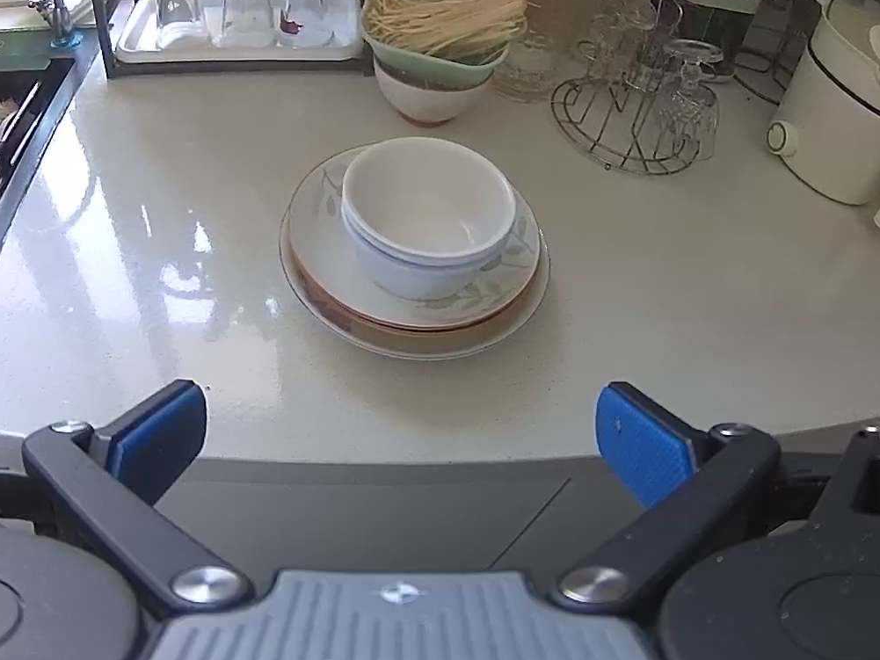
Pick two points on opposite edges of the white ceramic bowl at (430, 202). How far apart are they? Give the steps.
Real size: about 12.1 cm
Opposite edges: (342, 193), (515, 210)
Apparent size = sqrt((515 - 342)^2 + (210 - 193)^2) = 174 px
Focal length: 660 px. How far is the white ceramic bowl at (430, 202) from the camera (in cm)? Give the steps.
Depth = focal length * real size / apparent size = 660 * 12.1 / 174 = 45.9 cm
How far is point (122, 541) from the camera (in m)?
0.065
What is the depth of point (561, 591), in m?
0.059
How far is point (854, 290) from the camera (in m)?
0.557
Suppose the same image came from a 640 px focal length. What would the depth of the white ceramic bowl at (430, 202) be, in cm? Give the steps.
Depth = focal length * real size / apparent size = 640 * 12.1 / 174 = 44.5 cm
